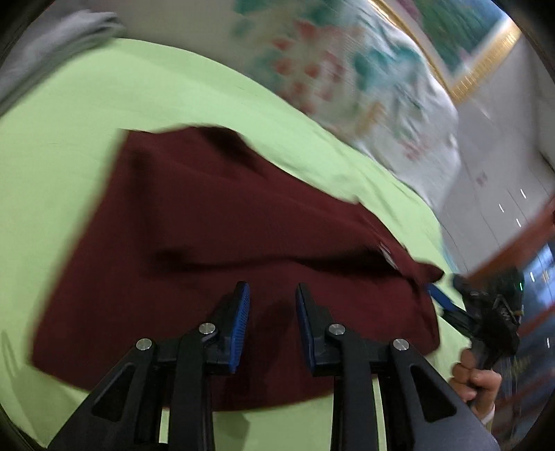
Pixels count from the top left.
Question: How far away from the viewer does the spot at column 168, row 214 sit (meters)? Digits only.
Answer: 0.139

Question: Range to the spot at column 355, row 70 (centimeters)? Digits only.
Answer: 35.9

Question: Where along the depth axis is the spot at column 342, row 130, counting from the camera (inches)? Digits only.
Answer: 19.1

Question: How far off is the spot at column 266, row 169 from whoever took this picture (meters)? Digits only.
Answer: 0.243

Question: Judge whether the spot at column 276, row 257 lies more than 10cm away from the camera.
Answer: yes

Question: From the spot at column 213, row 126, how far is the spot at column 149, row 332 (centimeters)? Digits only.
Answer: 22.3

